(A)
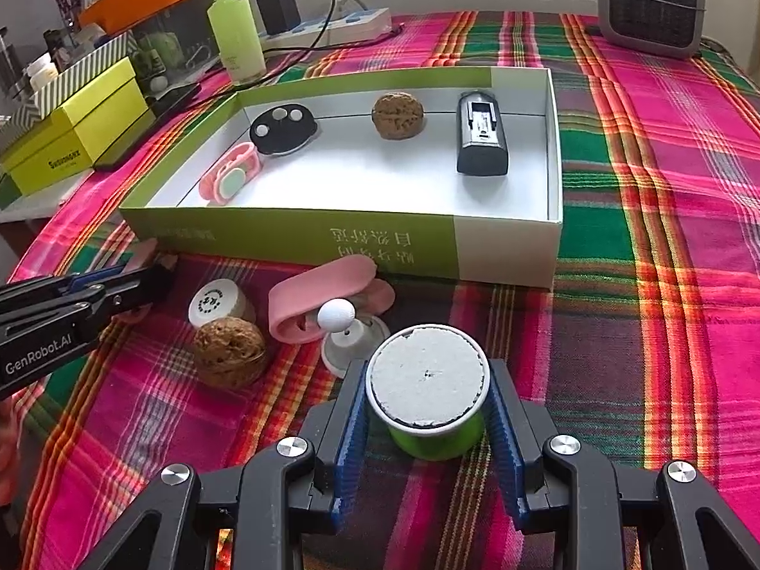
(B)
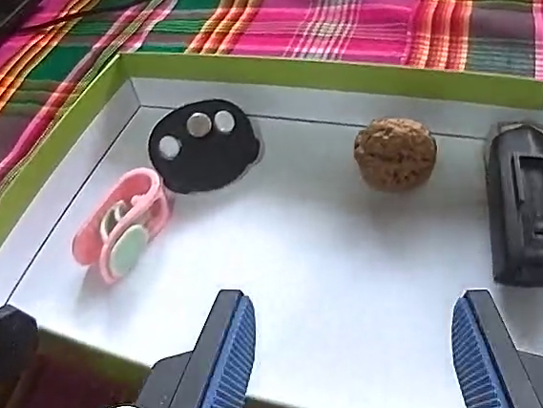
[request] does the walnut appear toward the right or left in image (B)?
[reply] right
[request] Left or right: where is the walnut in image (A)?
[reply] left
